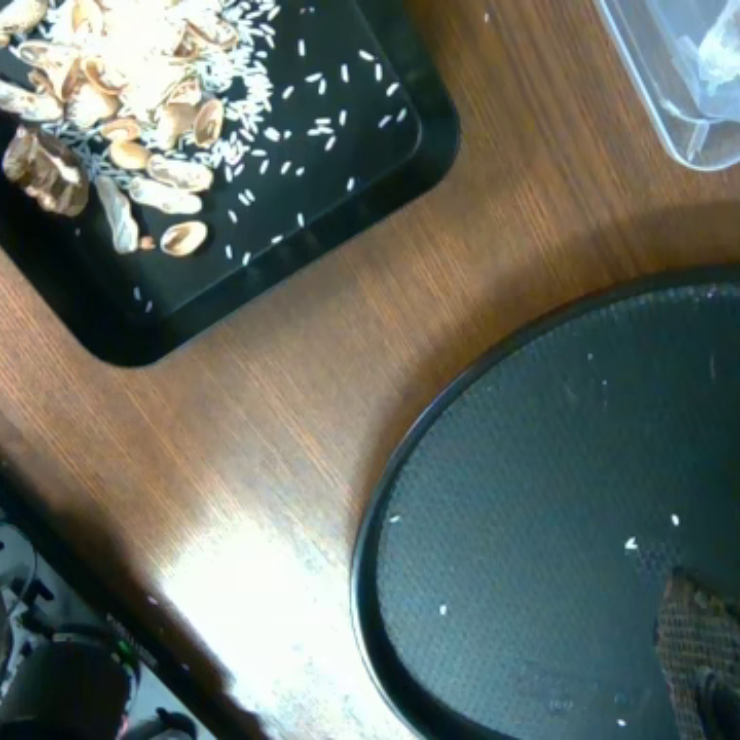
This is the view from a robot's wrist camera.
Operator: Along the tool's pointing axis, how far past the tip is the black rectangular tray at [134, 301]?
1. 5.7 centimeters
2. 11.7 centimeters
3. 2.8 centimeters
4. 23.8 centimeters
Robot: 4
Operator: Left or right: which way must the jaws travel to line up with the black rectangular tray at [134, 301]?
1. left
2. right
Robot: 1
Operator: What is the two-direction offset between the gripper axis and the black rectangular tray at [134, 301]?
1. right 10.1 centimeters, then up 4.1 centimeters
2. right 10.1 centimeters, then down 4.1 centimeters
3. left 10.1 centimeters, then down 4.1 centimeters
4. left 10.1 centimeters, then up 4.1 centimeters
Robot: 3
